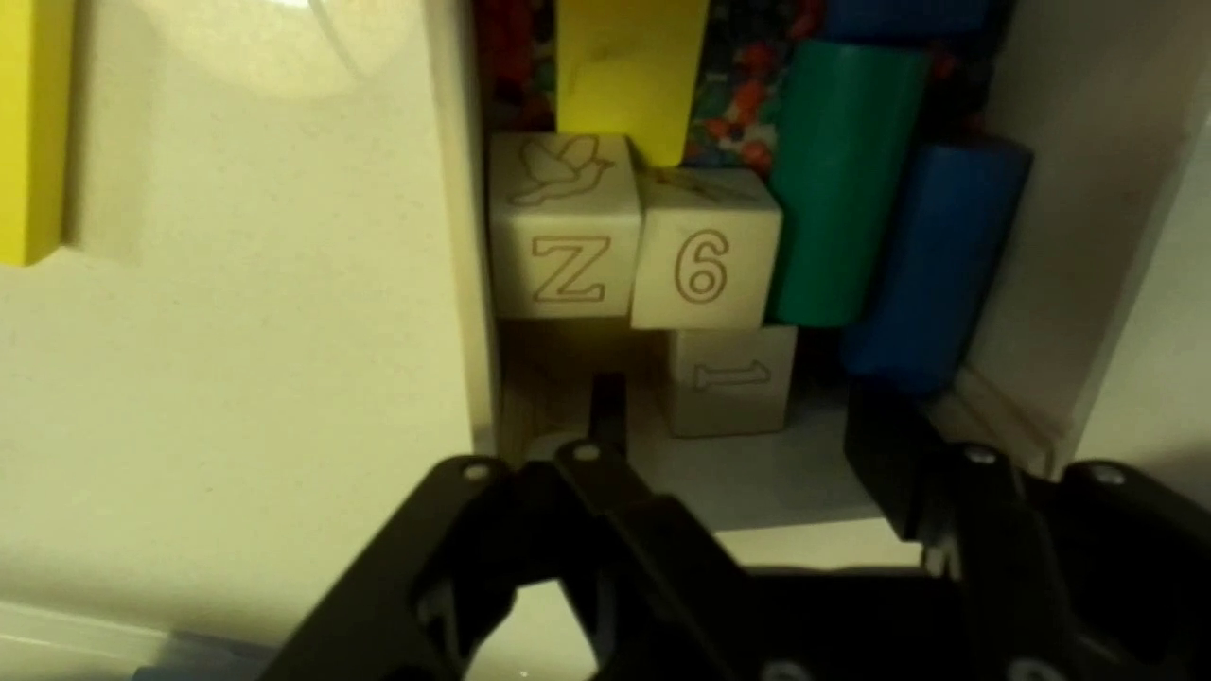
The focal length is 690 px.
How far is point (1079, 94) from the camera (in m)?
0.138
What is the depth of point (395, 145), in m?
0.160
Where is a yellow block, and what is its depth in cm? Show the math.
Pixel: (628, 48)
Edges: (557, 83), (693, 83)
Apparent span = 693 - 557 = 136 px
Actual span ~ 2.9 cm
Distance from the camera = focal length * actual span / apparent span = 690 * 2.9 / 136 = 14.7 cm
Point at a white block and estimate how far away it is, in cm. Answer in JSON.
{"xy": [565, 220], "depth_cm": 13.1}
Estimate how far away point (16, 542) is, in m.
0.200
